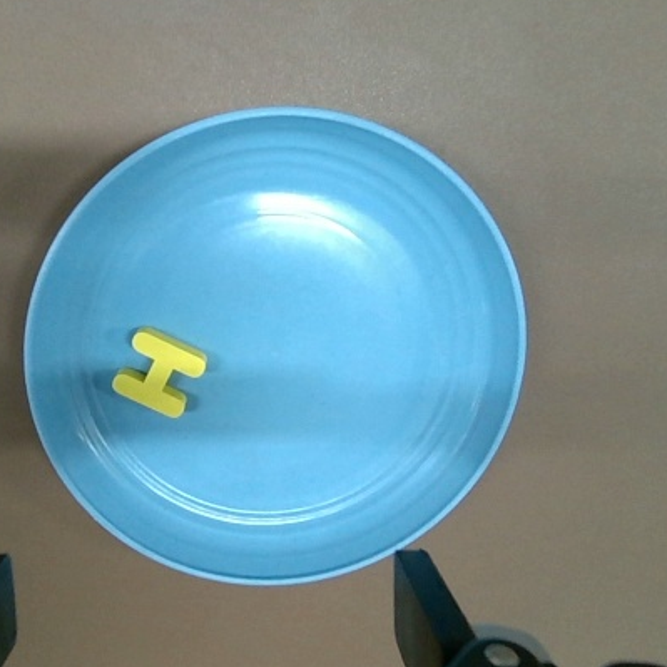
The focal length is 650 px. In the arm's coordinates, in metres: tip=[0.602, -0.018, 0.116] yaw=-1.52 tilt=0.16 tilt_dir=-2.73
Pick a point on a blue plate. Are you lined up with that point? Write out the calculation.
Blue plate: at (305, 246)
Going straight down, the gripper lands at: (204, 394)
Gap right in the image ≈ 0.042 m
Gap up in the image ≈ 0.062 m
Image right, in the arm's axes = (cos(yaw), sin(yaw)) = (cos(-1.52), sin(-1.52)) = (0.051, -0.999)
Image up, in the arm's axes = (-sin(yaw), cos(yaw)) = (0.999, 0.051)
Move = gap right × image right + gap up × image up = 0.042 × (0.051, -0.999) + 0.062 × (0.999, 0.051) = (0.064, -0.039) m
Target = tip + move = (0.602, -0.018) + (0.064, -0.039) = (0.666, -0.057) m
Length of the move = √(0.064² + (-0.039)²) = 0.075 m
Lined up (within 0.02 m)? 0.075 ≥ 0.02, so no
